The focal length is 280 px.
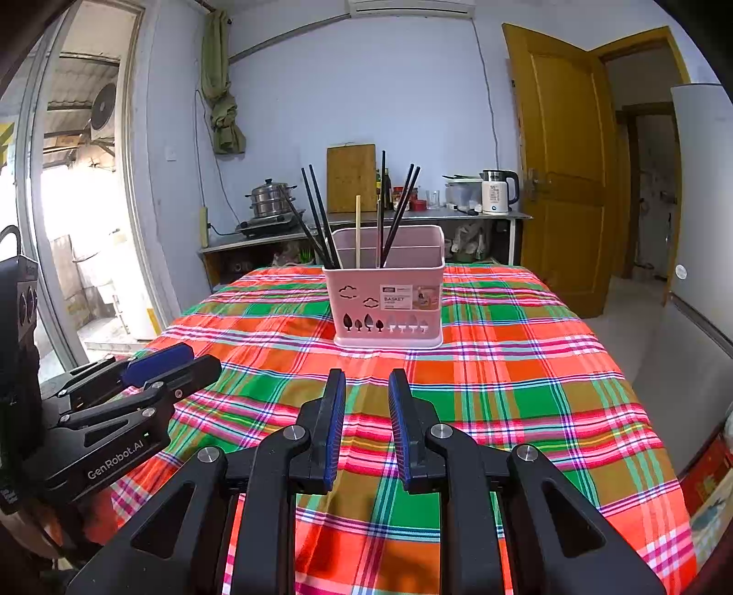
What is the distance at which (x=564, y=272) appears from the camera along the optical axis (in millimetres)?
1455

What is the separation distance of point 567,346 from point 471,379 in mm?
151

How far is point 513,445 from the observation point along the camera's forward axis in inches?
7.76

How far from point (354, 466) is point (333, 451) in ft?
0.520

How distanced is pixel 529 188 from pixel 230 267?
181.9cm

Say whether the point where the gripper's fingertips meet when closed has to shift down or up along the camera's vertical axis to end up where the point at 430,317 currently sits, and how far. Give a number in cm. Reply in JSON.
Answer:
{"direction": "up", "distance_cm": 2.4}

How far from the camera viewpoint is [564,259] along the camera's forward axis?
1.418m

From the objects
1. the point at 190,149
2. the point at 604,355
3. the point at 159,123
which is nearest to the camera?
the point at 604,355

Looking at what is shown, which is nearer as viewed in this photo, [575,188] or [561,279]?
[575,188]

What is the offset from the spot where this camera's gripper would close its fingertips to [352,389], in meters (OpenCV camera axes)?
(-0.014, 0.051, 0.165)

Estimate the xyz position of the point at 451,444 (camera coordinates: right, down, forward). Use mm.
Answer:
(25, 38, 70)

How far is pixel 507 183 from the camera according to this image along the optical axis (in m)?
1.208

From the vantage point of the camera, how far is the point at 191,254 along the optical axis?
133.4 cm

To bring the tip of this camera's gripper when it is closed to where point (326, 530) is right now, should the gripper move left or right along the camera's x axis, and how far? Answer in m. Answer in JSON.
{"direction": "left", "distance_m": 0.028}

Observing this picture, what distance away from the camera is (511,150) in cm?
147.4

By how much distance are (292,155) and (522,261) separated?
62.15 inches

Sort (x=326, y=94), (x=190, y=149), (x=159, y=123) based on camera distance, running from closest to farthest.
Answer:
1. (x=159, y=123)
2. (x=190, y=149)
3. (x=326, y=94)

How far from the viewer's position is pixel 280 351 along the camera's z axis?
36.9cm

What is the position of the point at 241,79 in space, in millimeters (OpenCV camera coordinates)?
(-856, -1590, 1344)

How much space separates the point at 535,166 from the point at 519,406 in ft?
5.024

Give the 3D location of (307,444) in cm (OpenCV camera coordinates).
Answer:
(-1.6, 3.9, 7.3)

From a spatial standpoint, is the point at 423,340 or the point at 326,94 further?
the point at 326,94

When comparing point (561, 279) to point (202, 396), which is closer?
point (202, 396)

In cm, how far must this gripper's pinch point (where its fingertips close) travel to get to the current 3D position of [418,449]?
6.0

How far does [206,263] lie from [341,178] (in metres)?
0.968

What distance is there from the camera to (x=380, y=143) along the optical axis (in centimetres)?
155.6

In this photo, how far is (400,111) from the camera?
145.1cm
